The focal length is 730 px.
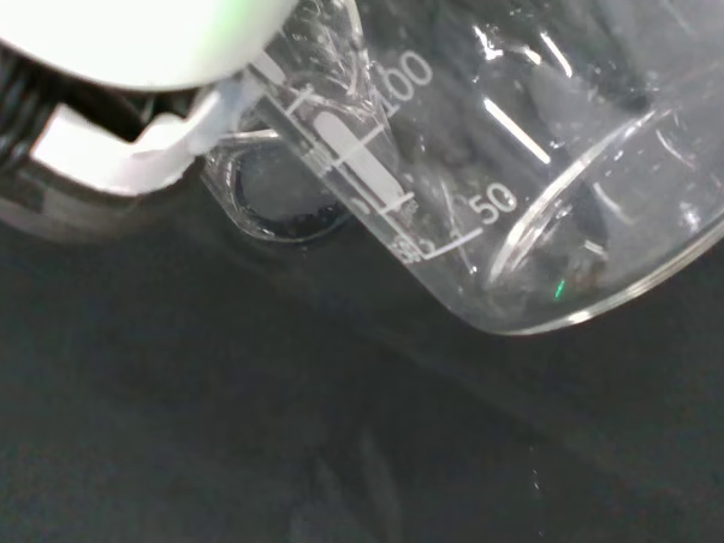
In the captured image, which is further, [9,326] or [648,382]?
[9,326]

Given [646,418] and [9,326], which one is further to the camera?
[9,326]

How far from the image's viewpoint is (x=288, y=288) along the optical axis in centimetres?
29.7

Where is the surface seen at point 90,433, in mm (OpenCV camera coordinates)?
(-105, 63, 286)

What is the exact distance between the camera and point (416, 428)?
0.909 ft

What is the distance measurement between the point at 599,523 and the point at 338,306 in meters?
0.12

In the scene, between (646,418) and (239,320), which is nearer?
(646,418)

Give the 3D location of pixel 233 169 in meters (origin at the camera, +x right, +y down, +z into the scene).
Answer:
(-0.055, -0.044, 0.314)

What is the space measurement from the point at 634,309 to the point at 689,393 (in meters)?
0.04

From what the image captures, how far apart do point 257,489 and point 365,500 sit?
4.0 cm

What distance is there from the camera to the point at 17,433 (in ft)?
0.94

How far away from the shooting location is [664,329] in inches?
11.06

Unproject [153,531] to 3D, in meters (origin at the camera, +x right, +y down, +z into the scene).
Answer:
(-0.077, 0.096, 0.273)

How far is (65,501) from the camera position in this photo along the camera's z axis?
0.28 m

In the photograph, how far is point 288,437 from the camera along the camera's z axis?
0.917ft

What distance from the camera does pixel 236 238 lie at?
1.001ft

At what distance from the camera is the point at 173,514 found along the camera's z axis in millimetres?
274

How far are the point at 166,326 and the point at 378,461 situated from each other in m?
0.10

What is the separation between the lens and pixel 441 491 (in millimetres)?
270

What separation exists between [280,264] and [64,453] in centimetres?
11.0

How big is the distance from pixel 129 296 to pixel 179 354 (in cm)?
3.4
